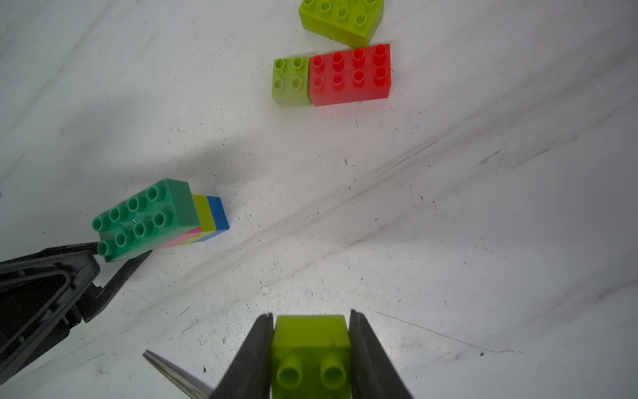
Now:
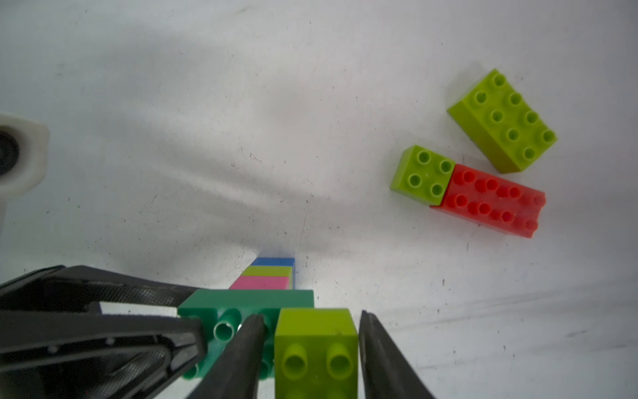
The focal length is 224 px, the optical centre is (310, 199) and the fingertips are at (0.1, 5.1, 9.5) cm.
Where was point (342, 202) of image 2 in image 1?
[248, 133]
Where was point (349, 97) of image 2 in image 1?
[232, 57]
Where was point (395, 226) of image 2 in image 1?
[292, 133]
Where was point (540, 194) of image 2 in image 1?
[383, 46]
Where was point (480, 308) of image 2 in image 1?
[386, 171]
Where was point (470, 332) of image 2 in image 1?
[384, 196]
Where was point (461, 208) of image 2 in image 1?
[319, 88]
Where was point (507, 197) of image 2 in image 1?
[354, 61]
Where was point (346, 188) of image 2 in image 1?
[248, 121]
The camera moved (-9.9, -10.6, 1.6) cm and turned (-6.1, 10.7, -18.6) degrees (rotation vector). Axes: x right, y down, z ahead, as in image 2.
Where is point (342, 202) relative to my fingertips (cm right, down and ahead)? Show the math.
In image 1: (248, 133)
Lens distortion: small
Without the rotation = (248, 133) rotated by (6.1, -10.7, 18.6) degrees = (229, 76)
Shift in y = 76 − 202 = -126 px
Pixels from centre = 76 − 199 = -123 px
Depth = (focal length × move down − pixels from centre × move ahead) / shift = (224 × (-10.6) − (-123) × 1.6) / (-126) = (-2374.4 − (-196.8)) / (-126) = -2177.6 / (-126) = 17.3 cm
Right of the camera = (x − centre x) × depth / focal length = (342 − 310) × 17.3 / 224 = 2.5 cm
Down from the camera = (y − centre y) × depth / focal length = (202 − 199) × 17.3 / 224 = 0.2 cm
From the fingertips = (right, down, depth) − fingertips = (2.5, 0.2, 17.3) − (0.1, 5.1, 9.5) = (2.4, -4.9, 7.8) cm
Would closing now pinch that exact spot? no
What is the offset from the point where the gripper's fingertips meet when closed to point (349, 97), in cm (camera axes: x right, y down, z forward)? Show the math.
In image 1: (232, 57)
Lens distortion: small
Without the rotation = (232, 57) rotated by (6.1, -10.7, 18.6) degrees = (237, -19)
Shift in y = -19 − 97 = -116 px
Pixels from centre = -19 − 199 = -218 px
Depth = (focal length × move down − pixels from centre × move ahead) / shift = (224 × (-10.6) − (-218) × 1.6) / (-116) = (-2374.4 − (-348.8)) / (-116) = -2025.6 / (-116) = 17.5 cm
Right of the camera ≈ 3.0 cm
Down from the camera ≈ -7.4 cm
From the fingertips = (right, down, depth) − fingertips = (3.0, -7.4, 17.5) − (0.1, 5.1, 9.5) = (2.9, -12.5, 8.0) cm
Would closing now pinch that exact spot? no
